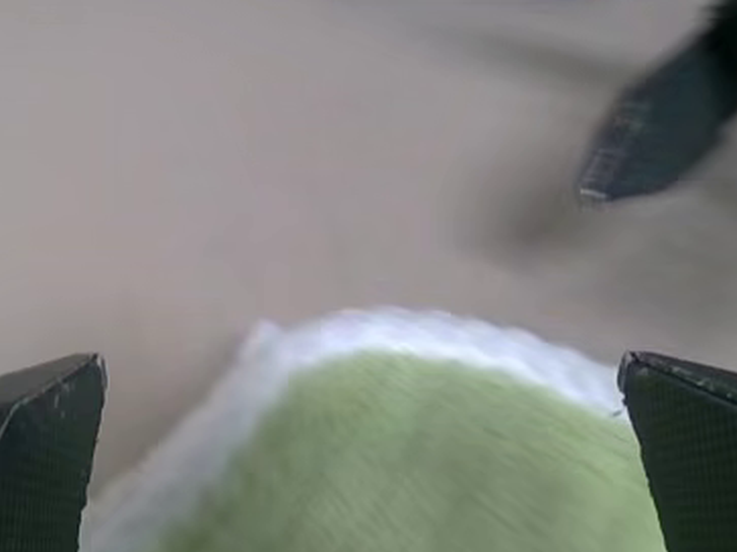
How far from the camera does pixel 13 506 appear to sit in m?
0.069

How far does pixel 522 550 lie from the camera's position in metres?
0.156

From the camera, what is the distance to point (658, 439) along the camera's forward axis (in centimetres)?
9.6

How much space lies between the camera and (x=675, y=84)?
208mm

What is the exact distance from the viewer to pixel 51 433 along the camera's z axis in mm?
81

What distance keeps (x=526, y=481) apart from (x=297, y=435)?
0.050 meters

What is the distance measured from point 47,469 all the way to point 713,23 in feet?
0.667

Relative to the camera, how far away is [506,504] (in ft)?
0.540

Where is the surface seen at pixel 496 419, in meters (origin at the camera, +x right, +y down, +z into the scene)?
(0.029, 0.033, 0.184)

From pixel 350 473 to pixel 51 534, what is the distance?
0.314ft

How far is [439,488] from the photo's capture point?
0.550 ft

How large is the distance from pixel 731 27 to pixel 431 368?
0.118 metres

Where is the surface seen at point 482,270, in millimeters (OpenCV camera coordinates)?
(32, -1, 228)

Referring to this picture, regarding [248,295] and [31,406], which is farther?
[248,295]

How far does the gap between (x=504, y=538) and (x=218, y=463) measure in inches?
2.40

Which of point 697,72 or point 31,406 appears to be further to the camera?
point 697,72

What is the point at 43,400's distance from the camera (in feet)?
0.260

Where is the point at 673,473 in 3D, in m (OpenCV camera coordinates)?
(0.034, 0.022, 0.092)

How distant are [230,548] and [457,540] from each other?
45mm

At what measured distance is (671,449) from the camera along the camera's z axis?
0.093m
